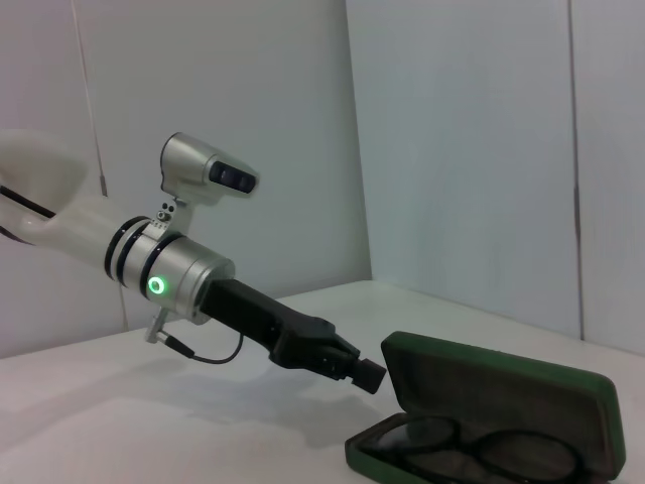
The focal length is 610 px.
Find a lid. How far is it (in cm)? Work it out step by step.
Position in the image: (494, 390)
Edges: (384, 355), (622, 433)
Size in the image = sqrt((622 - 384)^2 + (433 - 355)^2) = 250 px
Physical size: about 15.5 cm
Depth = focal length * physical size / size in the image = 610 * 15.5 / 250 = 37.8 cm
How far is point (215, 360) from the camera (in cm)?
66.0
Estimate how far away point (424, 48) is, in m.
0.775
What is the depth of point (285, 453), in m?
0.462
